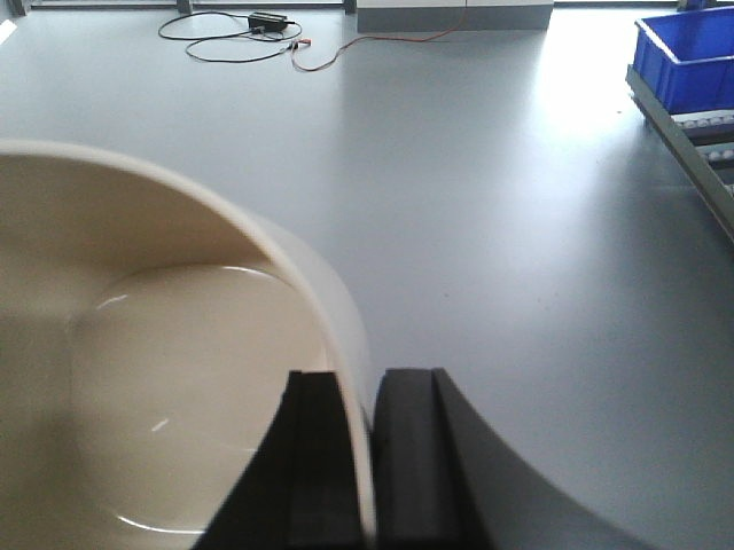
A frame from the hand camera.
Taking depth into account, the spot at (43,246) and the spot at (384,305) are 4.2 feet apart.
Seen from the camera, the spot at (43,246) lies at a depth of 0.5 feet.
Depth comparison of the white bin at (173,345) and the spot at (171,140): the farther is the spot at (171,140).
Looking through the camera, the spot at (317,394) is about 0.3 feet away.
